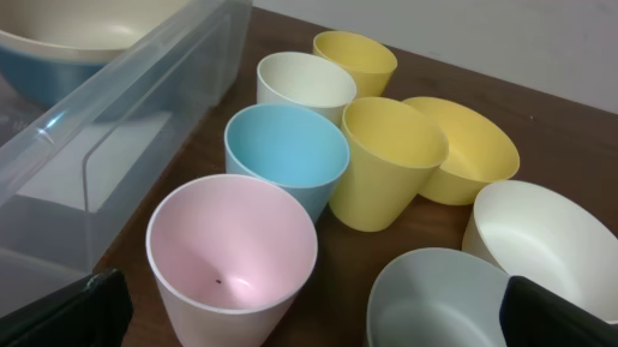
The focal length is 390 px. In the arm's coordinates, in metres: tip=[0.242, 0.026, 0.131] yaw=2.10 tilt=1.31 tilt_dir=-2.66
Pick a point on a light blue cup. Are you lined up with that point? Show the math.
Light blue cup: at (287, 155)
Going straight down, the gripper lands: below the picture
Error right in the picture ≈ -0.002 m
Error up in the picture ≈ 0.165 m
Picture right, in the arm's axes = (cos(yaw), sin(yaw)) = (cos(2.10), sin(2.10)) = (-0.505, 0.863)
Picture up, in the arm's axes = (-sin(yaw), cos(yaw)) = (-0.863, -0.505)
Move = error right × picture right + error up × picture up = -0.002 × (-0.505, 0.863) + 0.165 × (-0.863, -0.505) = (-0.141, -0.085) m
Goal = tip + move = (0.242, 0.026) + (-0.141, -0.085) = (0.101, -0.059) m
Length of the move = √((-0.141)² + (-0.085)²) = 0.165 m
Lined up (within 0.02 m)? 0.165 ≥ 0.02, so no
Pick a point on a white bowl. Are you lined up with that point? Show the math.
White bowl: at (553, 247)
Going straight down, the gripper lands: below the picture
Error right in the picture ≈ 0.232 m
Error up in the picture ≈ 0.154 m
Picture right, in the arm's axes = (cos(yaw), sin(yaw)) = (cos(2.10), sin(2.10)) = (-0.505, 0.863)
Picture up, in the arm's axes = (-sin(yaw), cos(yaw)) = (-0.863, -0.505)
Move = error right × picture right + error up × picture up = 0.232 × (-0.505, 0.863) + 0.154 × (-0.863, -0.505) = (-0.250, 0.122) m
Goal = tip + move = (0.242, 0.026) + (-0.250, 0.122) = (-0.008, 0.148) m
Length of the move = √((-0.250)² + 0.122²) = 0.278 m
Lined up (within 0.02 m)? 0.278 ≥ 0.02, so no
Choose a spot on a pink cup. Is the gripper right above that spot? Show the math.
Pink cup: at (233, 263)
Going straight down, the gripper lands: below the picture
Error right in the picture ≈ -0.027 m
Error up in the picture ≈ 0.095 m
Picture right, in the arm's axes = (cos(yaw), sin(yaw)) = (cos(2.10), sin(2.10)) = (-0.505, 0.863)
Picture up, in the arm's axes = (-sin(yaw), cos(yaw)) = (-0.863, -0.505)
Move = error right × picture right + error up × picture up = -0.027 × (-0.505, 0.863) + 0.095 × (-0.863, -0.505) = (-0.068, -0.071) m
Goal = tip + move = (0.242, 0.026) + (-0.068, -0.071) = (0.174, -0.045) m
Length of the move = √((-0.068)² + (-0.071)²) = 0.098 m
Lined up (within 0.02 m)? 0.098 ≥ 0.02, so no
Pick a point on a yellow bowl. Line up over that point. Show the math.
Yellow bowl: at (471, 165)
Going straight down, the gripper lands: below the picture
Error right in the picture ≈ 0.190 m
Error up in the picture ≈ 0.252 m
Picture right, in the arm's axes = (cos(yaw), sin(yaw)) = (cos(2.10), sin(2.10)) = (-0.505, 0.863)
Picture up, in the arm's axes = (-sin(yaw), cos(yaw)) = (-0.863, -0.505)
Move = error right × picture right + error up × picture up = 0.190 × (-0.505, 0.863) + 0.252 × (-0.863, -0.505) = (-0.313, 0.037) m
Goal = tip + move = (0.242, 0.026) + (-0.313, 0.037) = (-0.071, 0.063) m
Length of the move = √((-0.313)² + 0.037²) = 0.315 m
Lined up to begin with (within 0.02 m)? 0.315 ≥ 0.02, so no
